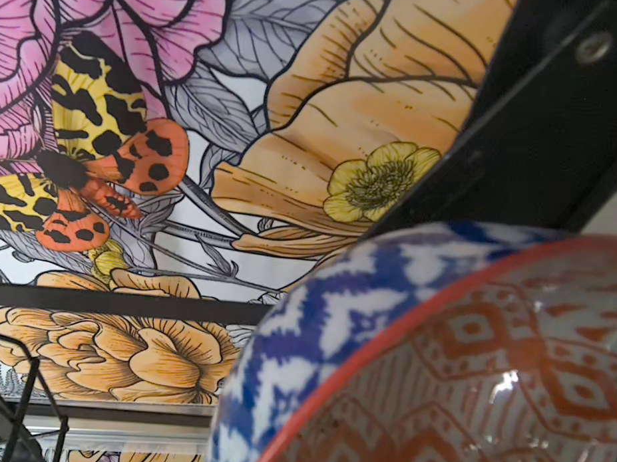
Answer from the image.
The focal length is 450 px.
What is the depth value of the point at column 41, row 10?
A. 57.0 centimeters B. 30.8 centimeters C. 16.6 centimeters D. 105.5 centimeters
C
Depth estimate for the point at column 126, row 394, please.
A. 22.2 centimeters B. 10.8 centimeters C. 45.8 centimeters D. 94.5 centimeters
C
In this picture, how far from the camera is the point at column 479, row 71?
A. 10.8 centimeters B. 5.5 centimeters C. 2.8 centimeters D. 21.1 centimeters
D
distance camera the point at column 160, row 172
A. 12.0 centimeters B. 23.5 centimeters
B
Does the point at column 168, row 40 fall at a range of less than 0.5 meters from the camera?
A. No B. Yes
B
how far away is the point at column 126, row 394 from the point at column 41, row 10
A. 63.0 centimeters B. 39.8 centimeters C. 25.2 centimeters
B
